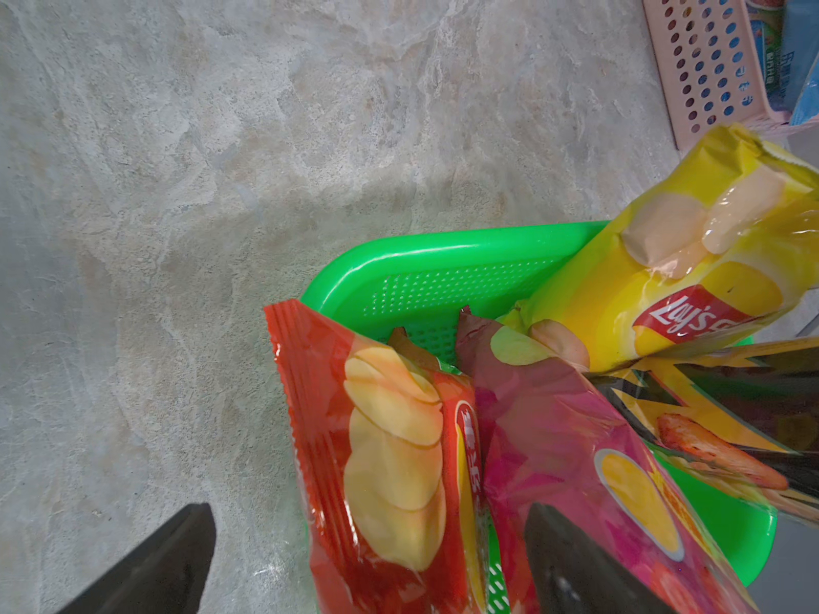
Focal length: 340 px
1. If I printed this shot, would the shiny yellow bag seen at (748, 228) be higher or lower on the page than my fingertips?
Higher
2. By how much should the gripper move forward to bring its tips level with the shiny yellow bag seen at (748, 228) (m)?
0.116 metres
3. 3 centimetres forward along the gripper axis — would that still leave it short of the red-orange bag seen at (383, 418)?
No
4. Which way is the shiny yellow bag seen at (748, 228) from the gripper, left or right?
Right
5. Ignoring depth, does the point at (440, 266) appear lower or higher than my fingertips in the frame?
Higher
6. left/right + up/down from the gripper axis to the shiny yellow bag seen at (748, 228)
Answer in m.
Right 0.195 metres, up 0.048 metres
